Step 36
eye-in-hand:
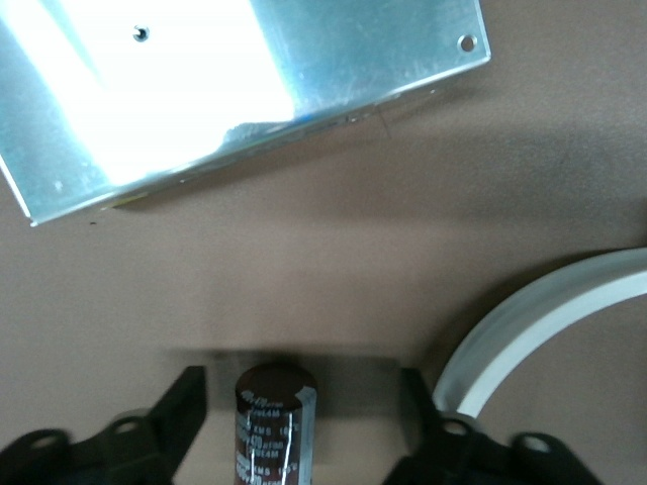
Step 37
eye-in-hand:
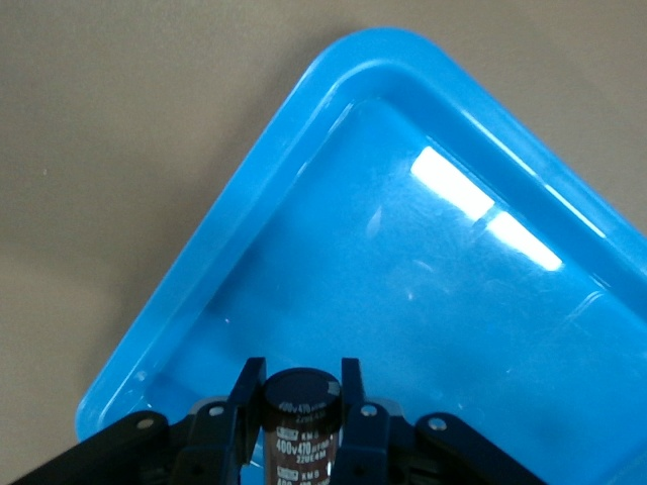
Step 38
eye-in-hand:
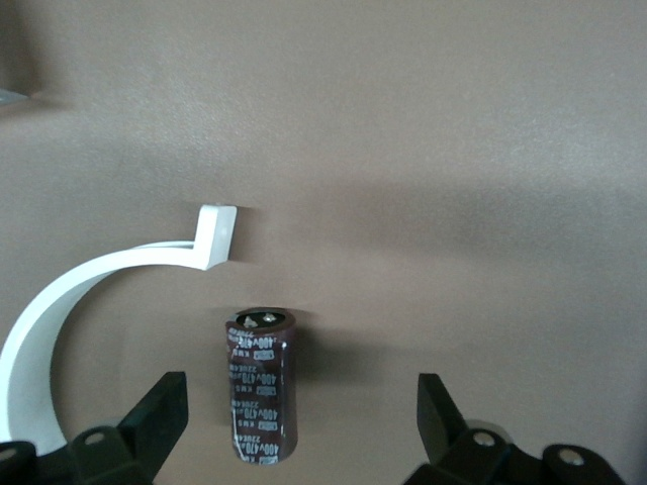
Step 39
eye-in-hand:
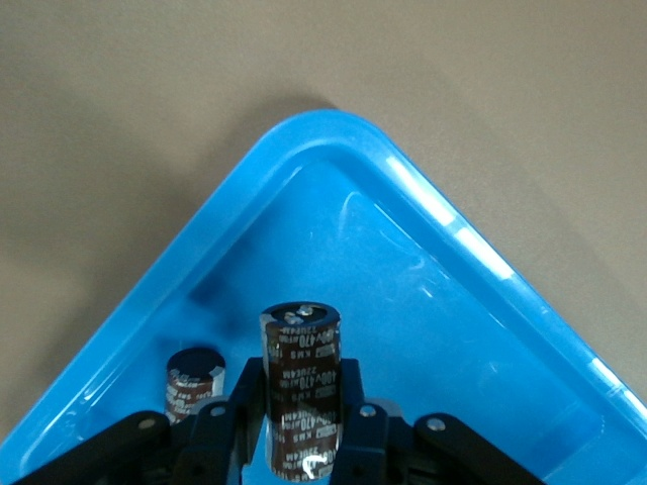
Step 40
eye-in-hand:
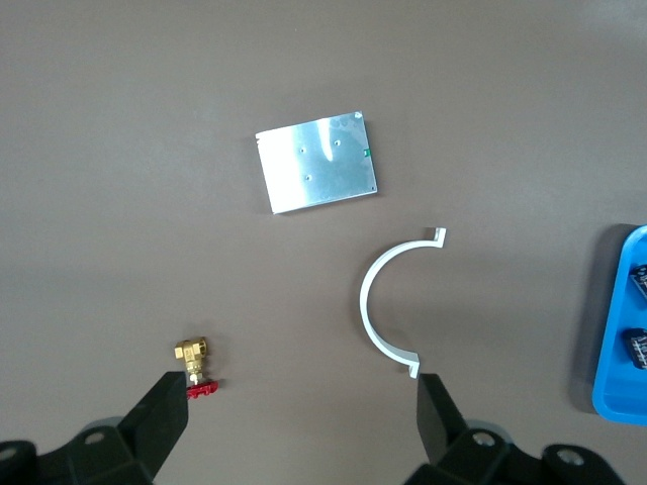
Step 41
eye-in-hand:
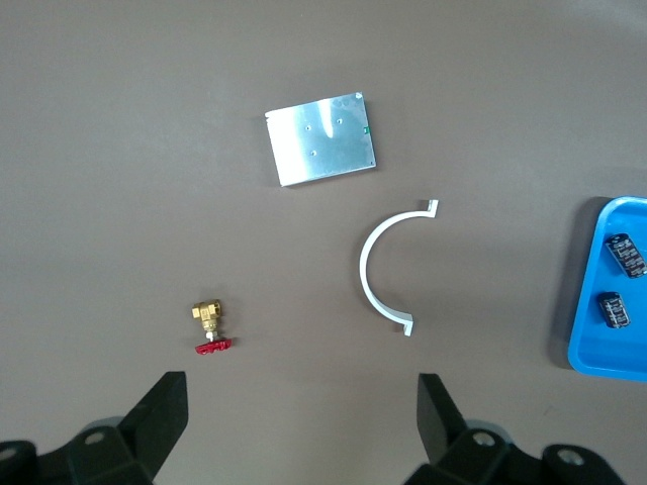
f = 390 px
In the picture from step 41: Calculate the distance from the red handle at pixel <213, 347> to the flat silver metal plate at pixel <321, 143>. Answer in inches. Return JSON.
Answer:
{"value_in": 12.9}
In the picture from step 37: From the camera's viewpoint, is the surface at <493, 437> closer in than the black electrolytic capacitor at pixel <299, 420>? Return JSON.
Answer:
{"value": false}
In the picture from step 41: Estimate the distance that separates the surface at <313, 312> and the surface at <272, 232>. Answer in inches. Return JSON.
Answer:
{"value_in": 5.3}
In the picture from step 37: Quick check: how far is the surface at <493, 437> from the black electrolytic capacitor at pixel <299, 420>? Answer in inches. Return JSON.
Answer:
{"value_in": 6.7}
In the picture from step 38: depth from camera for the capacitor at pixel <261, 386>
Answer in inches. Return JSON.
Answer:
{"value_in": 6.3}
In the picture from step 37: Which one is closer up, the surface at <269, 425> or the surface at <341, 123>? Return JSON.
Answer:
{"value": "surface at <269, 425>"}
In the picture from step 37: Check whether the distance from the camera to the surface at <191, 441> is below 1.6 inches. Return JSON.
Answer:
{"value": false}
